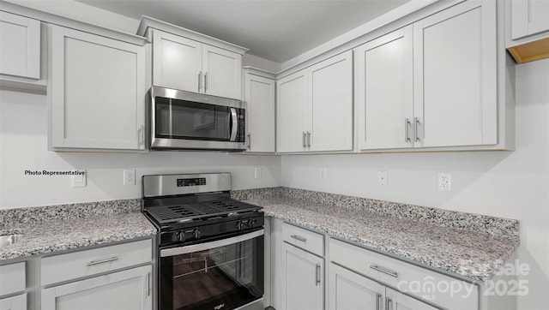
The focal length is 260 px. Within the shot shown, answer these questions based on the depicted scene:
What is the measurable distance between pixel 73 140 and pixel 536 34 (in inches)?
98.7

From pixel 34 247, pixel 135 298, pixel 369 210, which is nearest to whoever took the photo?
pixel 34 247

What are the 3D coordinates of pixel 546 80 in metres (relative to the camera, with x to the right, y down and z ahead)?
(1.41, -0.39, 1.34)

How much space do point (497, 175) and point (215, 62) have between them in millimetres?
2115

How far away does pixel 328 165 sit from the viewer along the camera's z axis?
2.53 metres

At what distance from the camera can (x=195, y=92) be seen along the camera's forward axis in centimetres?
206

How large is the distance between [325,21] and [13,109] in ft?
7.64

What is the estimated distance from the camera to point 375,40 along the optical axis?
1.77 m

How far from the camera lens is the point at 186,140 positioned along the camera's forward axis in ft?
6.45

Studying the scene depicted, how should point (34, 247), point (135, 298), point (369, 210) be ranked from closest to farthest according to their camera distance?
point (34, 247)
point (135, 298)
point (369, 210)

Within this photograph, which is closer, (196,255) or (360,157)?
(196,255)

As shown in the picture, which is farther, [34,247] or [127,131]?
[127,131]

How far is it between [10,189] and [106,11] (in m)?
1.45

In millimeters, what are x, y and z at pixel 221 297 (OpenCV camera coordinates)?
(-386, 1044, 1889)

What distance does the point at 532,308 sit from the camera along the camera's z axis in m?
1.38

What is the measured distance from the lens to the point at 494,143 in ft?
4.13

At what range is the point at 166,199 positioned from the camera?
2191 mm

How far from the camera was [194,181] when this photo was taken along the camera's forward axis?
2.35 meters

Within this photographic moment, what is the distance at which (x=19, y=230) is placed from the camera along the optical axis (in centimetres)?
160

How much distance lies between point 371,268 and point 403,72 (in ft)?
3.91

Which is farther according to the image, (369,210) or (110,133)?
(369,210)

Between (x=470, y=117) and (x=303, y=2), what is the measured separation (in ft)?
4.39

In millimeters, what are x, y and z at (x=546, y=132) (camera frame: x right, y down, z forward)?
(1409, -118, 1336)
